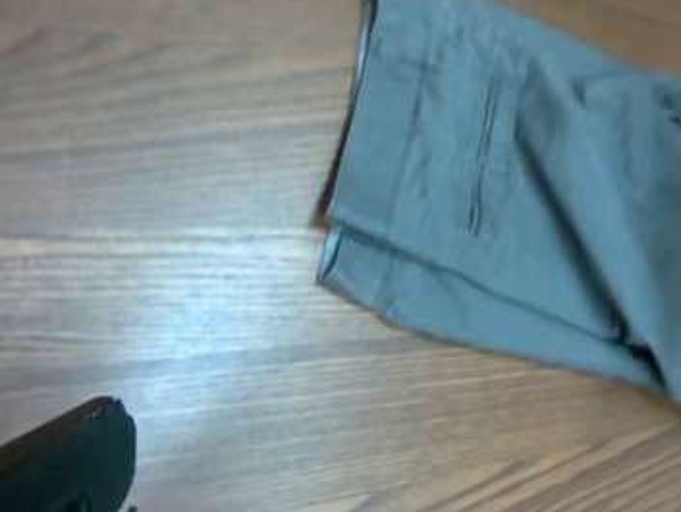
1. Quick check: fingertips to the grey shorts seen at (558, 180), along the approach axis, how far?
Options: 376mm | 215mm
376mm
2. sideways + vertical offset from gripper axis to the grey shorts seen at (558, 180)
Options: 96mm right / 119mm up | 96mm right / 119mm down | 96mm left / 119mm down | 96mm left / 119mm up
96mm right / 119mm down
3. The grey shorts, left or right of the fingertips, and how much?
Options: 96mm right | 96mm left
96mm right
